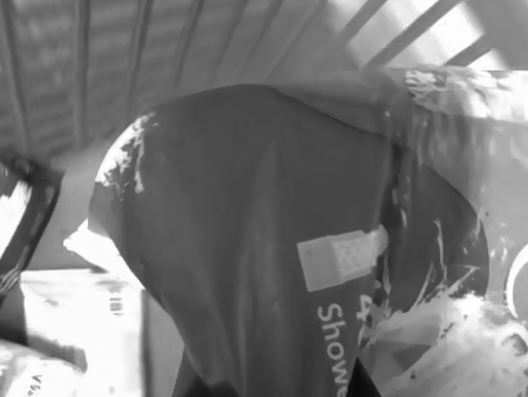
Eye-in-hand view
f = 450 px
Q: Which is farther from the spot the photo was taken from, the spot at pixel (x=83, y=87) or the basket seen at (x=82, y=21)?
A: the spot at pixel (x=83, y=87)
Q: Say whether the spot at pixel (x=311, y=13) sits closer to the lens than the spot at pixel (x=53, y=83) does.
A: no
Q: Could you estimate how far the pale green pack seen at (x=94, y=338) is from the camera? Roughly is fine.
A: 30 cm
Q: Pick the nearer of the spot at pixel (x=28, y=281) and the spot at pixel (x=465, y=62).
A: the spot at pixel (x=465, y=62)
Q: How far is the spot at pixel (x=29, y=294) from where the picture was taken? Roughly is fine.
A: 31 cm
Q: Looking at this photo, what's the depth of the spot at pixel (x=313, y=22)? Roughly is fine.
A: 33 cm
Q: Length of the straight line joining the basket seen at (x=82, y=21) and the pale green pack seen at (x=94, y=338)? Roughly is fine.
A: 20 cm
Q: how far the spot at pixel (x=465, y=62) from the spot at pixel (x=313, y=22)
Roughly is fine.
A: 11 cm
